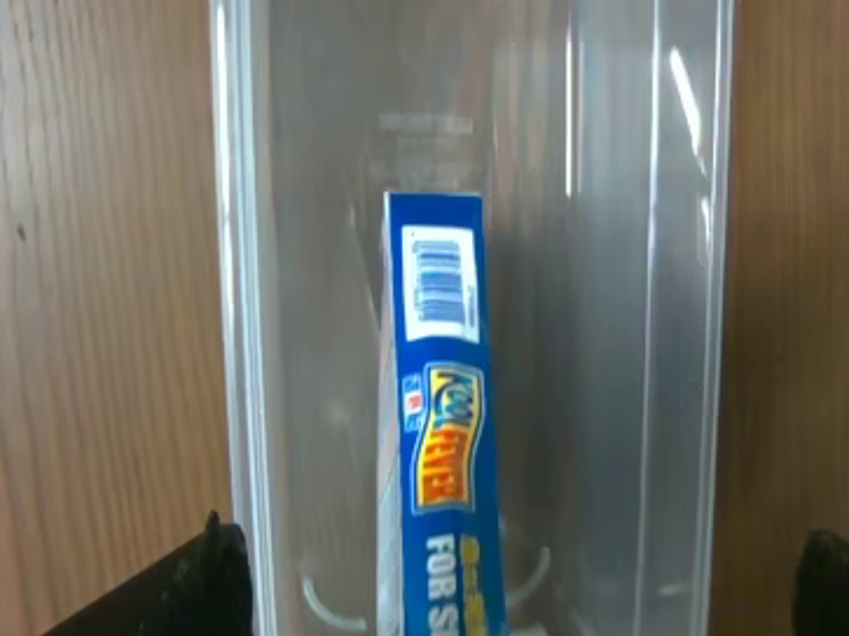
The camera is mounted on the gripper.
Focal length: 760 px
the blue box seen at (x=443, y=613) relative to the jaws, all three axes please
In cm, please. No need to be exact.
left by 2, down by 5 and forward by 4
